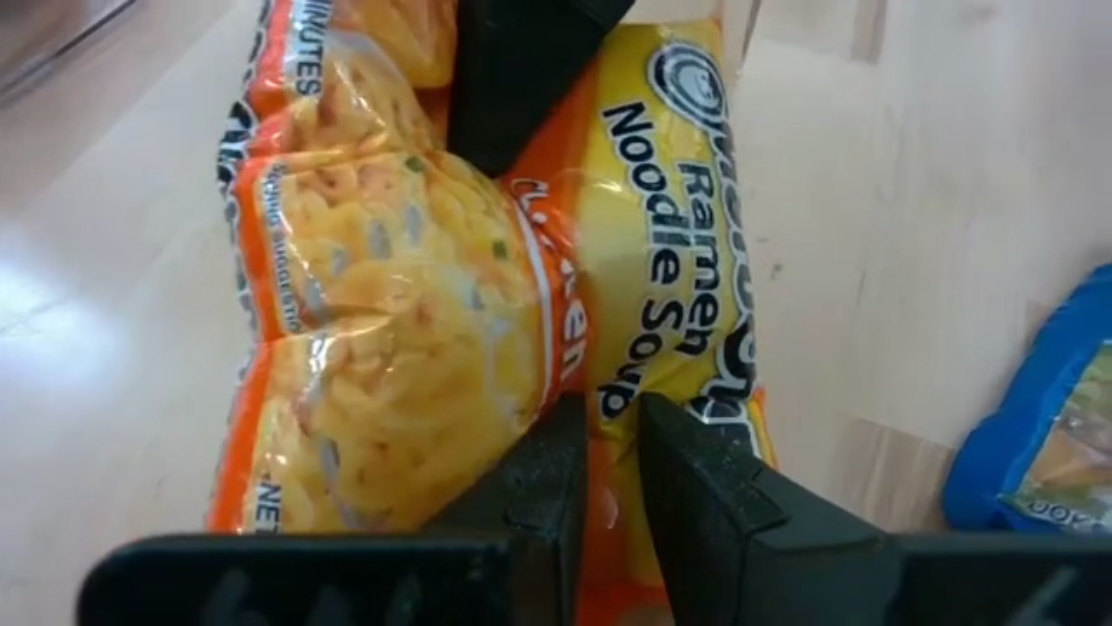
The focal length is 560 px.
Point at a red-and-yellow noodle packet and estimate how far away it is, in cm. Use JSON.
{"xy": [457, 294], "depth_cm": 7.9}
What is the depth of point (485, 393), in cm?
8.1
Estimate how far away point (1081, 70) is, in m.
0.189
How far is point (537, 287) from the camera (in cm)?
8.8
